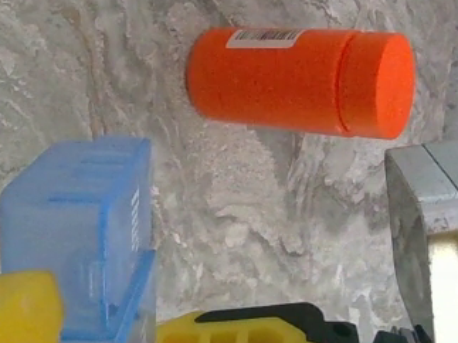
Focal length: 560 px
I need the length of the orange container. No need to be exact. 0.12 m
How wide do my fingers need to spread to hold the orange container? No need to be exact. 0.05 m
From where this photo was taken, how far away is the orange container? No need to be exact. 0.25 m
